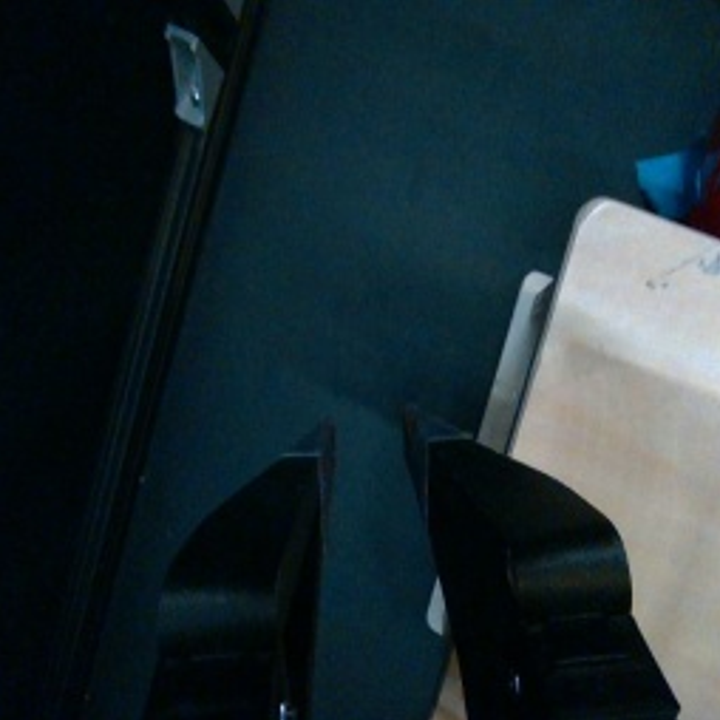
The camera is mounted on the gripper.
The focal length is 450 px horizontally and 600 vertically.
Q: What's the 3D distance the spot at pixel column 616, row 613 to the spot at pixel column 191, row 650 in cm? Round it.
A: 7
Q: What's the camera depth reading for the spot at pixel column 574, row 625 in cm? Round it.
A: 7
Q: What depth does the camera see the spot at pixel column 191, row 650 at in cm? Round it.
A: 7
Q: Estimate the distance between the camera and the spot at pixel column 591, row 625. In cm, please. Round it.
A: 7
